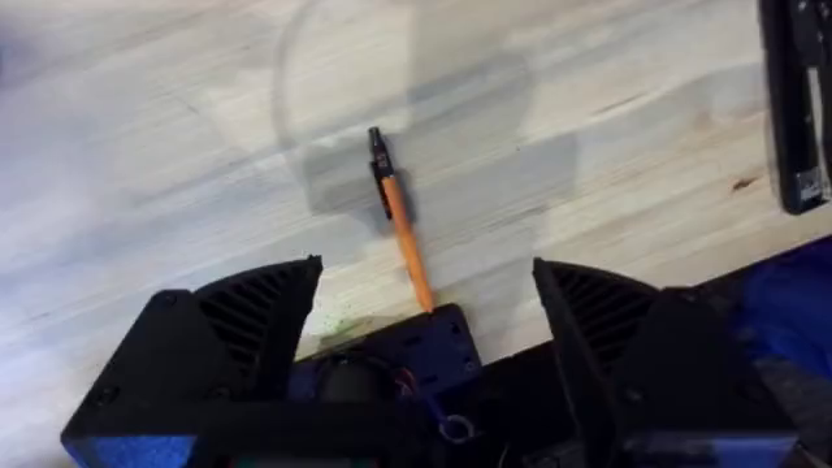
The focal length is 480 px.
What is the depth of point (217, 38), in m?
0.291
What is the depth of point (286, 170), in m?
0.326
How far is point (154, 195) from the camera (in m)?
0.317
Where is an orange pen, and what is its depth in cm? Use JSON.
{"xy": [382, 164], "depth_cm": 32.5}
